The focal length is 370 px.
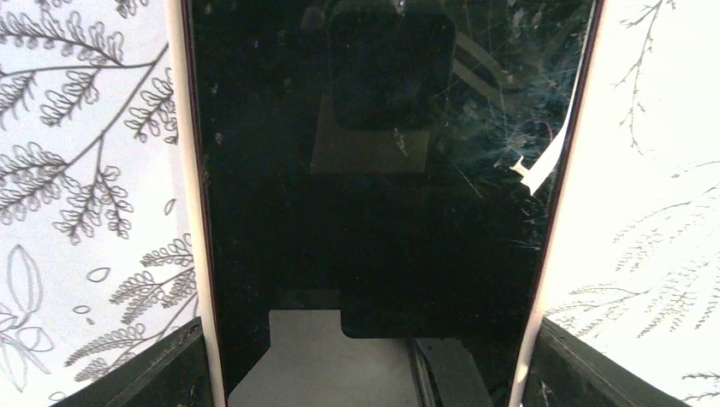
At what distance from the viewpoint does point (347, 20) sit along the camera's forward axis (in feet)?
0.227

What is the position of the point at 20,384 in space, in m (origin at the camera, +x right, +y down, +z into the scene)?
(-0.100, 0.053, 0.109)

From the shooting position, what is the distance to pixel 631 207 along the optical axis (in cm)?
8.3

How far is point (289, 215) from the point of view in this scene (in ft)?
0.268

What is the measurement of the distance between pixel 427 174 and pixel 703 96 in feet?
0.192

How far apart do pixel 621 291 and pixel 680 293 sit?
1.4cm

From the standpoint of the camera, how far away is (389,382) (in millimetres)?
95

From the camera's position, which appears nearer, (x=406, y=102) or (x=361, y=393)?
(x=406, y=102)

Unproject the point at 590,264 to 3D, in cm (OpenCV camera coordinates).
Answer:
(5.6, 1.5, 8.9)

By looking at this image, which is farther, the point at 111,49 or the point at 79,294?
the point at 79,294

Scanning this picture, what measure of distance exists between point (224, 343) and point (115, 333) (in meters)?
0.036

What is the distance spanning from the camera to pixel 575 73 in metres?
0.072

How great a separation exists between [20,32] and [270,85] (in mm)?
54

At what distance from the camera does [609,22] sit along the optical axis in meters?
0.070

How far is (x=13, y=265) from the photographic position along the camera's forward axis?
0.314 feet

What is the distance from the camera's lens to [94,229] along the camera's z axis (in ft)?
0.299

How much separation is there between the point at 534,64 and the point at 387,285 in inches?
2.21

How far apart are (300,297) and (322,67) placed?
2.03 inches

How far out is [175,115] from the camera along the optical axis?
0.265 feet

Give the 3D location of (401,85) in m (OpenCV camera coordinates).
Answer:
(0.008, -0.023, 0.073)
